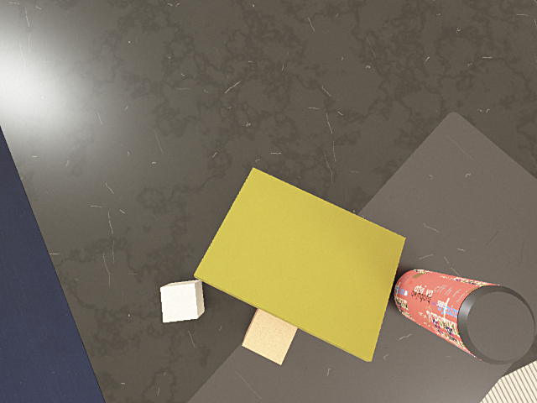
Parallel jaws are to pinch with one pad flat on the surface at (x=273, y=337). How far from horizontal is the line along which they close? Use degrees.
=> around 90°
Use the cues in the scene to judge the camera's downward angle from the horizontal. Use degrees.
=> around 84°
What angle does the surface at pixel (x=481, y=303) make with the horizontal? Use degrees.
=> around 1°
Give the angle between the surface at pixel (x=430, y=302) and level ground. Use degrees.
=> around 90°
